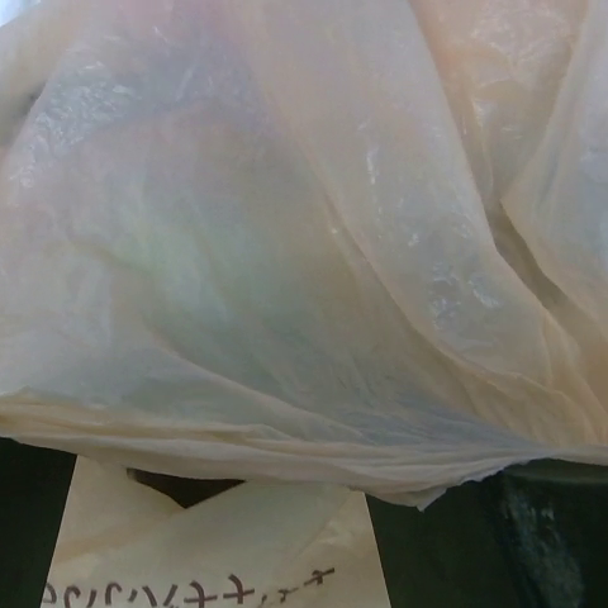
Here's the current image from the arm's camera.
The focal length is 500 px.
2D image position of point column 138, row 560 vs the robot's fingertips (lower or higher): Lower
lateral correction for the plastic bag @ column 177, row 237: Left
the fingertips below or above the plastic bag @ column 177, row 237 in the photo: Below
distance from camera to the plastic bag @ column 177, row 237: 0.17 meters
